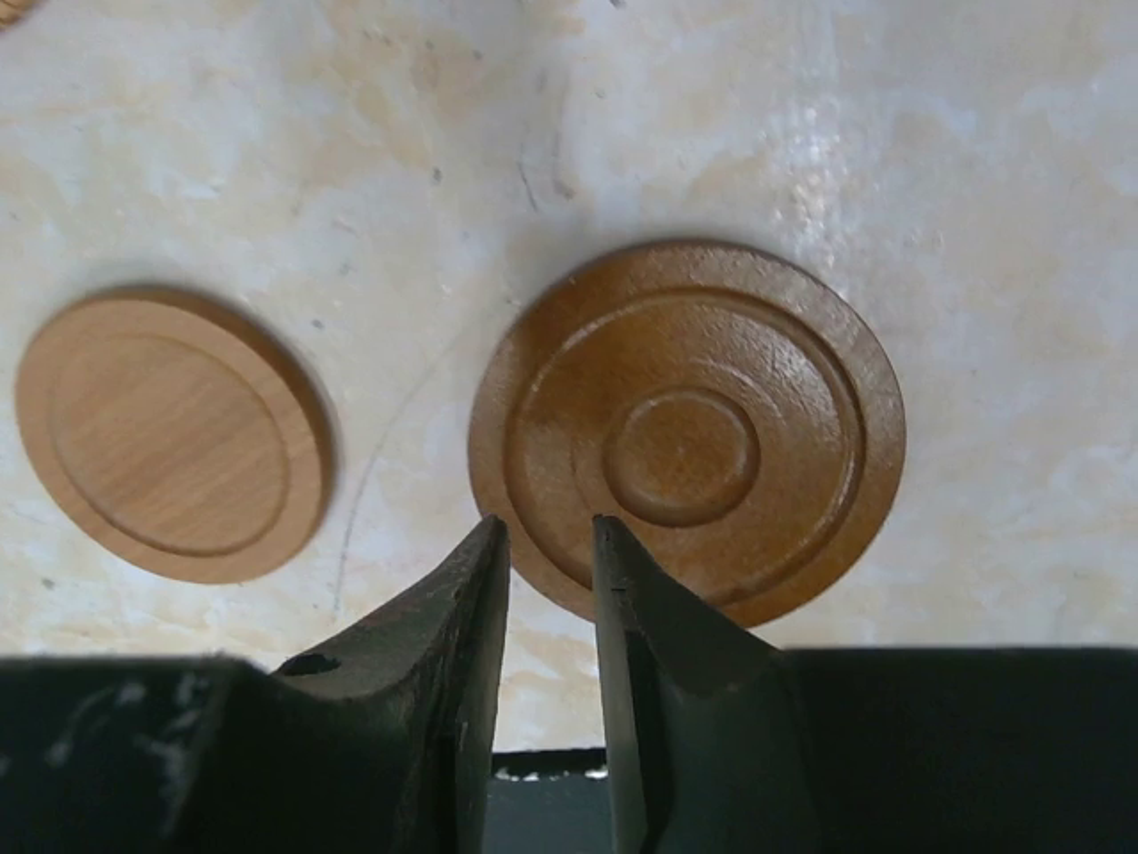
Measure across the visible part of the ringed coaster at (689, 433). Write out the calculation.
Real span ~ 10.8 cm
Edges: (472, 421), (903, 441)
Span in pixels = sqrt((903 - 472)**2 + (441 - 421)**2) = 431 px
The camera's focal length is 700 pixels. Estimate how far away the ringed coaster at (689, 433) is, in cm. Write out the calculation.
Distance from the camera = focal length * real span / span in pixels = 700 * 10.8 / 431 = 17.5 cm
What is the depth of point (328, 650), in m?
0.078
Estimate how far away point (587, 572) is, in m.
0.199
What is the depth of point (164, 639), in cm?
23.3
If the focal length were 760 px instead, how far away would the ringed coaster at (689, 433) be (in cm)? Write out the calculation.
Distance from the camera = focal length * real span / span in pixels = 760 * 10.8 / 431 = 19.0 cm
